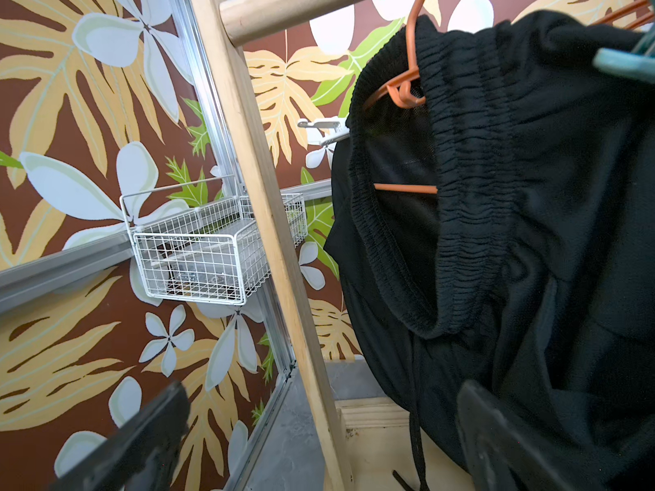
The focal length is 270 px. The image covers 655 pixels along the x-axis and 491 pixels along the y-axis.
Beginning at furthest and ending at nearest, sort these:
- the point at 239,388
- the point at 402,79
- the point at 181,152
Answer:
the point at 239,388 > the point at 181,152 > the point at 402,79

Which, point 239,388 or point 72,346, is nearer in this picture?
point 72,346

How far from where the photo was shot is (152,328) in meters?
0.391

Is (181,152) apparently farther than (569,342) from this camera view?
Yes

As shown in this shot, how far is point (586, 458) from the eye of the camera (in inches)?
5.83

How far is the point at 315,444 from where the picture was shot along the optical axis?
1.590 ft

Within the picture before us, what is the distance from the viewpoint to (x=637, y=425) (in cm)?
14.5

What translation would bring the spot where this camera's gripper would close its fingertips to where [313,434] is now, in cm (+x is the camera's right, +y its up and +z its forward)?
(-2.4, -27.3, 40.8)

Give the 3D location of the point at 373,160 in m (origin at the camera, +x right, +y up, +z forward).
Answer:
(0.053, 0.092, 0.316)

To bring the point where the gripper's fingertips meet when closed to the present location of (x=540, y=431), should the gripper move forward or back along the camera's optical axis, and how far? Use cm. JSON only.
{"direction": "forward", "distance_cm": 6.9}

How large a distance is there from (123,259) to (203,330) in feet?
0.661

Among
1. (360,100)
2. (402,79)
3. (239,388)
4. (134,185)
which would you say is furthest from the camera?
(239,388)

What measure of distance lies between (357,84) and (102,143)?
13.17 inches

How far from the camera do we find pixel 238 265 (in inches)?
12.09

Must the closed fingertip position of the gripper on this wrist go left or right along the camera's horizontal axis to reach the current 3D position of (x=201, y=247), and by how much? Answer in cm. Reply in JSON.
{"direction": "left", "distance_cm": 15.5}

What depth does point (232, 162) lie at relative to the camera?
58.9cm

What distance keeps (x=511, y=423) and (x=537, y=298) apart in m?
0.124

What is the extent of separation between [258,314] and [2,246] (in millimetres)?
468

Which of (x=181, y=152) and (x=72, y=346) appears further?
(x=181, y=152)

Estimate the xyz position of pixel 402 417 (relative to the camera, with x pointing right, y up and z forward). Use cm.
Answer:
(12.6, -27.2, 47.1)

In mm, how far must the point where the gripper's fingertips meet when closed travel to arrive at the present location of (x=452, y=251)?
139

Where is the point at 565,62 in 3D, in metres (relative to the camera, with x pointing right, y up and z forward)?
(0.116, 0.084, 0.137)

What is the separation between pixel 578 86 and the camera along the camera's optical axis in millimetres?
136

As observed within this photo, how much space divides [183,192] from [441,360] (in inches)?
18.27

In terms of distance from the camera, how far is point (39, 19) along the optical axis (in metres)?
0.299

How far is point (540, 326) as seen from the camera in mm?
162

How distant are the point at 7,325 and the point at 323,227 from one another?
1.540ft
